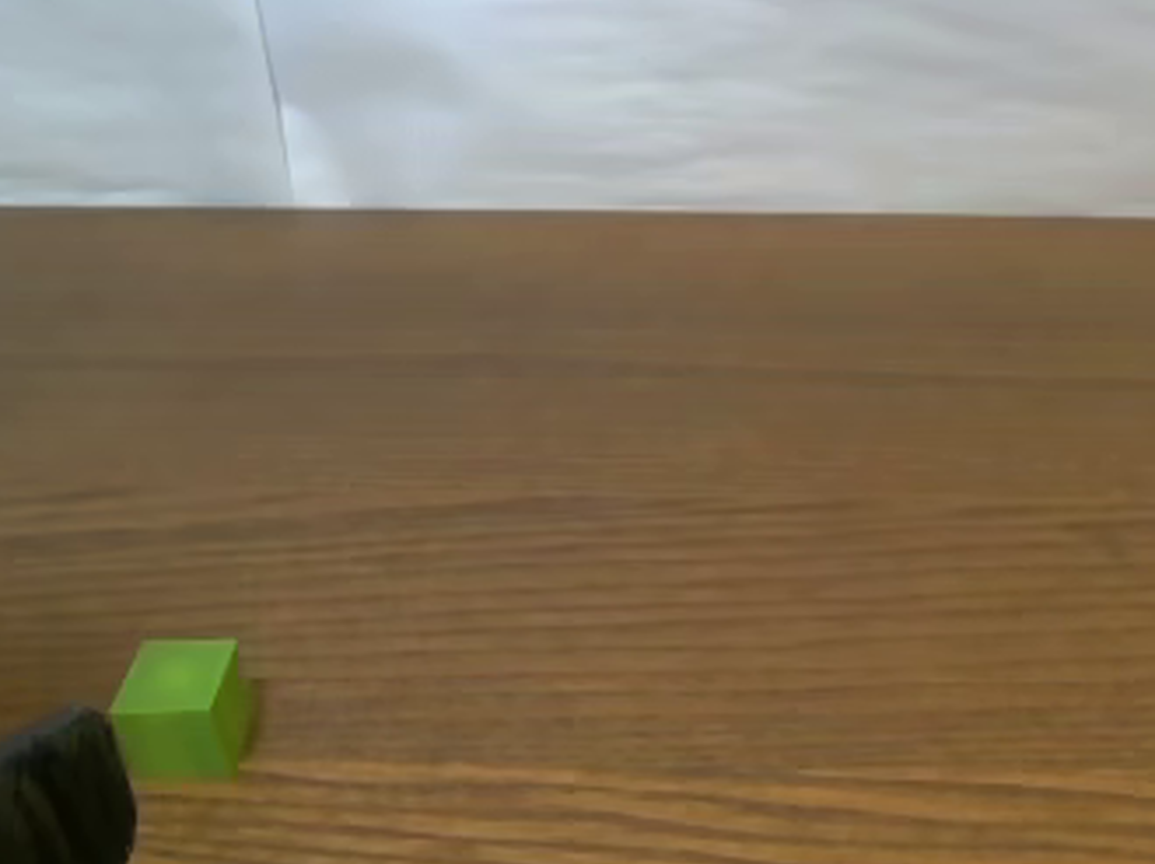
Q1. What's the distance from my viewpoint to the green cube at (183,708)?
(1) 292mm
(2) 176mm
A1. (1)

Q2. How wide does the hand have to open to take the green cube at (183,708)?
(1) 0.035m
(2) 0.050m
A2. (1)

